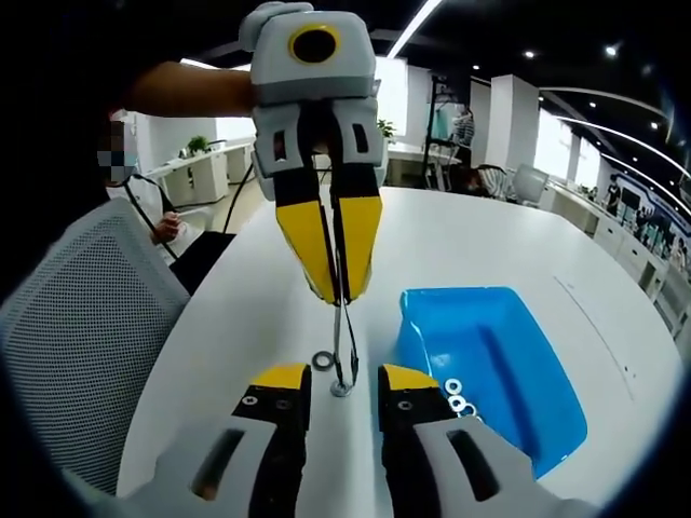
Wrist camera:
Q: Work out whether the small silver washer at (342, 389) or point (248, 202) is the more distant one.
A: point (248, 202)
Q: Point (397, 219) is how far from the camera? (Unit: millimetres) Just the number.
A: 441
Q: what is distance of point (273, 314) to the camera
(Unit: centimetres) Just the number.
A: 22.2
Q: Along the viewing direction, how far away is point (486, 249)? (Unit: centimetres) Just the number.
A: 35.6
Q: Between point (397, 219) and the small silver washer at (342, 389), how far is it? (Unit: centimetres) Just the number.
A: 35.4
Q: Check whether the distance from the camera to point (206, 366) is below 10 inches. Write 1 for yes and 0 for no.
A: 1
